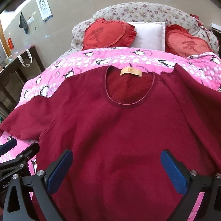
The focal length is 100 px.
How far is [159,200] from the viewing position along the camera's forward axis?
0.097m

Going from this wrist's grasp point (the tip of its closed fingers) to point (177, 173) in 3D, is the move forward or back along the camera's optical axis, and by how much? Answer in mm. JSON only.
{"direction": "back", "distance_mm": 62}

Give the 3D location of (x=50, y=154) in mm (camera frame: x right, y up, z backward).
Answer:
(-122, -84, -173)

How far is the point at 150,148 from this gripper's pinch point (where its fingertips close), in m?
0.055

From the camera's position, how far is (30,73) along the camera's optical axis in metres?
1.595

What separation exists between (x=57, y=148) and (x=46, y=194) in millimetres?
151

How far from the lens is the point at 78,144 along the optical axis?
6.89 inches

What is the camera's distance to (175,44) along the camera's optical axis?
1.658 feet

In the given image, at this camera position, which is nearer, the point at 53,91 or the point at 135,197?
the point at 135,197

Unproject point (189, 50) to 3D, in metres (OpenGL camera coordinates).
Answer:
(0.498, 0.409, -0.448)

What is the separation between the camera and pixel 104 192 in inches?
4.79

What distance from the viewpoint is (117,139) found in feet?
0.549

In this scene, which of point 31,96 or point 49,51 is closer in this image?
point 31,96

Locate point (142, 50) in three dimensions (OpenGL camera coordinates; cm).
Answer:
(10.7, 21.1, -31.0)

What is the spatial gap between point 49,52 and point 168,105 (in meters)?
1.734

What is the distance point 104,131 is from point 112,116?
0.097 feet

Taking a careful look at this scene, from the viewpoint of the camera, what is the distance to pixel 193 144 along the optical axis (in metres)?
0.121

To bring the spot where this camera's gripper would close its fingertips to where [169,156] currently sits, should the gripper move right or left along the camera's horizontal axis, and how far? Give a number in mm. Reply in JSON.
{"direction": "right", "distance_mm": 51}

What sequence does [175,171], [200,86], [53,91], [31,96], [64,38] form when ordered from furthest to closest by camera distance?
1. [64,38]
2. [31,96]
3. [53,91]
4. [200,86]
5. [175,171]

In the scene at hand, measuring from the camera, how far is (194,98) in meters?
0.148

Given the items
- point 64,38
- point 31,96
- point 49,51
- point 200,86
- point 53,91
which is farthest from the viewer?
point 49,51

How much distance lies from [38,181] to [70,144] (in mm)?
129

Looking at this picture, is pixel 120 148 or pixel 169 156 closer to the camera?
pixel 169 156

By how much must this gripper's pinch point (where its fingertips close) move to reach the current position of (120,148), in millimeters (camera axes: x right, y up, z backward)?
(9, -11, -33)

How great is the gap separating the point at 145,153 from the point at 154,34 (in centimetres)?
71.8

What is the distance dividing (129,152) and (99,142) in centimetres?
5.5

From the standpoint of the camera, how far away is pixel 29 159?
0.361 ft
